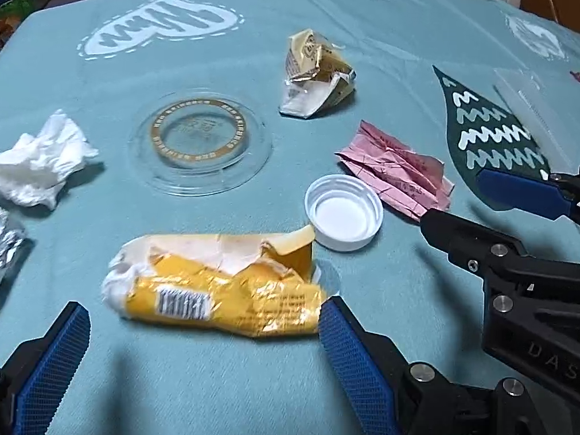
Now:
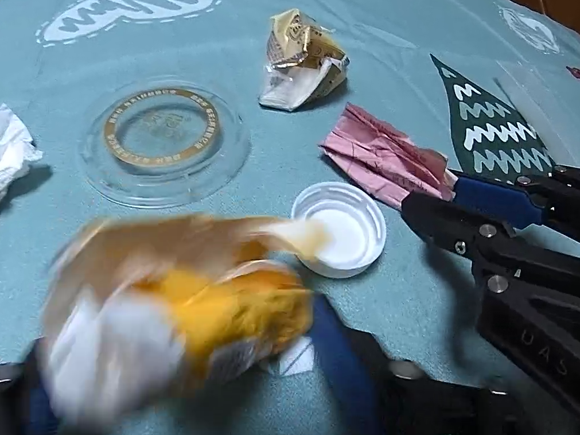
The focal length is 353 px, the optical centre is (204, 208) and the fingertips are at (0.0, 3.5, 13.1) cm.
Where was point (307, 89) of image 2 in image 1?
[320, 100]
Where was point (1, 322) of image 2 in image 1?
[64, 290]
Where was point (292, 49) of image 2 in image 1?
[306, 65]
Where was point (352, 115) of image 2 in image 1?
[365, 132]
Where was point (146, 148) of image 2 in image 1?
[185, 148]
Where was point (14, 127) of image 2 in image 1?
[69, 129]
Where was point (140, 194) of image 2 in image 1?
[182, 185]
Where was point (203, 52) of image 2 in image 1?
[230, 67]
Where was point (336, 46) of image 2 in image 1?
[345, 62]
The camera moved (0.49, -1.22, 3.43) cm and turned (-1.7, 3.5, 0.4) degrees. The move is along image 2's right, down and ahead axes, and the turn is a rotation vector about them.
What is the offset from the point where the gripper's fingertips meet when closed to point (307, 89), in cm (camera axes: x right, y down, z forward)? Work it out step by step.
Same point in image 1: (320, 100)
Lens distortion: too large to triangulate
Estimated depth ≈ 18.1 cm
Right of the camera ≈ 5.7 cm
Down from the camera ≈ -6.6 cm
From the fingertips = (right, down, depth) − fingertips = (5.7, -6.6, 18.1) − (0.0, 3.5, 13.1) = (5.7, -10.1, 5.0) cm
Is that point where the fingertips would close? no
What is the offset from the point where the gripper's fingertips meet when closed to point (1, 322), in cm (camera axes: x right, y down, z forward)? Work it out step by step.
Same point in image 1: (64, 290)
Lens distortion: too large to triangulate
Estimated depth ≈ 12.3 cm
Right of the camera ≈ -8.4 cm
Down from the camera ≈ 4.7 cm
From the fingertips = (right, down, depth) − fingertips = (-8.4, 4.7, 12.3) − (0.0, 3.5, 13.1) = (-8.4, 1.2, -0.8) cm
Is that point where the fingertips would close? no
